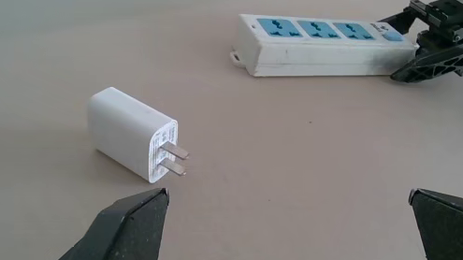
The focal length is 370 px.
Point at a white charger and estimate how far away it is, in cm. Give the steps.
Location: (132, 132)
Endpoints: (88, 104), (175, 159)
Size in pixels = sqrt((175 - 88)^2 + (159 - 104)^2) = 103 px
True size ≈ 5.7 cm
Depth = focal length * true size / size in pixels = 370 * 5.7 / 103 = 20.5 cm
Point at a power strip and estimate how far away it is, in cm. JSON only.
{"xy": [273, 45], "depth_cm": 30.9}
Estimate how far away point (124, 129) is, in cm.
20.5
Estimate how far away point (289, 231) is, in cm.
22.3
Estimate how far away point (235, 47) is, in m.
0.351
